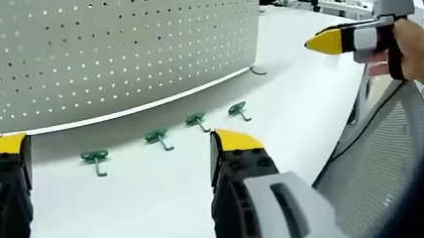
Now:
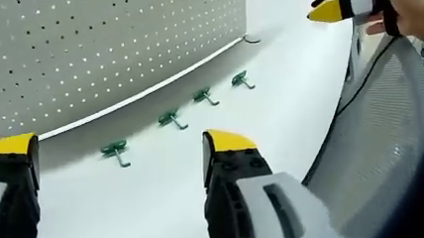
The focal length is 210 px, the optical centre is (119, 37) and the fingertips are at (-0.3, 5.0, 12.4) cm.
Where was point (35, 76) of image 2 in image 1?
[32, 74]
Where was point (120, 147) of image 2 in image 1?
[101, 157]
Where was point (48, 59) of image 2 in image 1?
[48, 59]
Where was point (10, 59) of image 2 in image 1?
[11, 52]
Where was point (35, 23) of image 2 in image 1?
[41, 22]
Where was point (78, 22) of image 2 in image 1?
[86, 28]
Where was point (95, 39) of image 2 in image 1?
[99, 47]
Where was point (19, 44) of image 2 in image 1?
[22, 40]
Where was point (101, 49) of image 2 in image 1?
[102, 57]
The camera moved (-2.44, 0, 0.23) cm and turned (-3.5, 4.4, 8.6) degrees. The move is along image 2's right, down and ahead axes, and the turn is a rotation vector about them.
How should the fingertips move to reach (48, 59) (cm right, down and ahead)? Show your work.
In image 1: (48, 59)
Lens distortion: small
With the camera's turn undone = (48, 59) rotated by (3.5, -4.4, -8.6) degrees = (33, 58)
Parallax in x = 33 − 48 = -15 px
Pixels from centre = 33 − 119 = -86 px
Depth = (focal length × move right − pixels from centre × move ahead) / parallax = (210 × (-2.44) − (-86) × 0.23) / (-15) = (-512.4 − (-19.78)) / (-15) = -492.62 / (-15) = 32.8 cm
Right of the camera ≈ -11.6 cm
Down from the camera ≈ 3.7 cm
Offset = (right, down, depth) − fingertips = (-11.6, 3.7, 32.8) − (-0.3, 5.0, 12.4) = (-11.3, -1.3, 20.4) cm
Between the fingers? no
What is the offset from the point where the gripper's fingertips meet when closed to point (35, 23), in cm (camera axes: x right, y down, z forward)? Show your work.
In image 1: (41, 22)
Lens distortion: small
With the camera's turn undone = (41, 22) rotated by (3.5, -4.4, -8.6) degrees = (19, 22)
Parallax in x = 19 − 35 = -16 px
Pixels from centre = 19 − 119 = -100 px
Depth = (focal length × move right − pixels from centre × move ahead) / parallax = (210 × (-2.44) − (-100) × 0.23) / (-16) = (-512.4 − (-23)) / (-16) = -489.4 / (-16) = 30.6 cm
Right of the camera ≈ -13.0 cm
Down from the camera ≈ -2.1 cm
Offset = (right, down, depth) − fingertips = (-13.0, -2.1, 30.6) − (-0.3, 5.0, 12.4) = (-12.7, -7.1, 18.2) cm
Between the fingers? no
